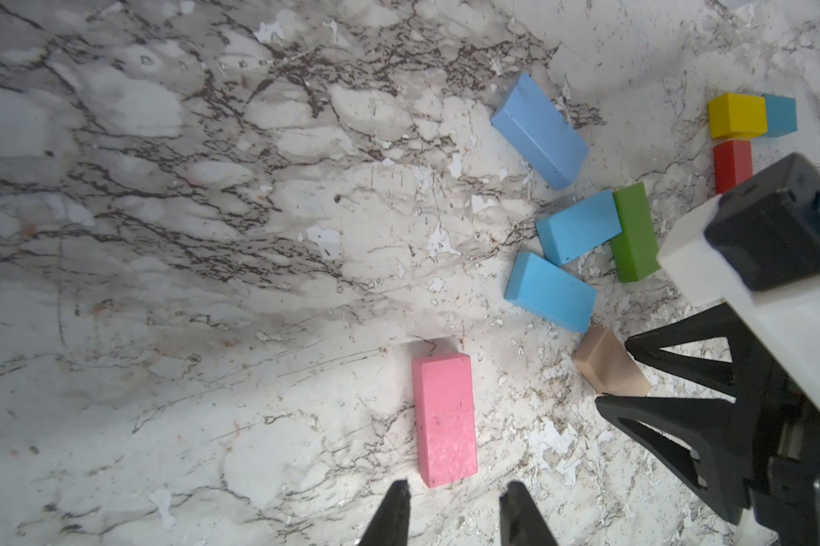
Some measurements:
Input: Estimate the distance that separates the red block at <731, 165> and the yellow block at <738, 115>.
Output: My estimate is 0.041 m.
Input: how far apart the teal block at <778, 115> and the tan block at <605, 363>
Output: Best guess: 0.303 m.
Input: Actual length of the green block at <633, 232>, please.
Output: About 0.061 m, I think.
Input: How wide is the pink block at <445, 419>, so I know how far to open the claw?
Output: Around 0.030 m across.
Input: how long is the pink block at <445, 419> actually, not in the image
Output: I make the pink block at <445, 419> about 0.062 m.
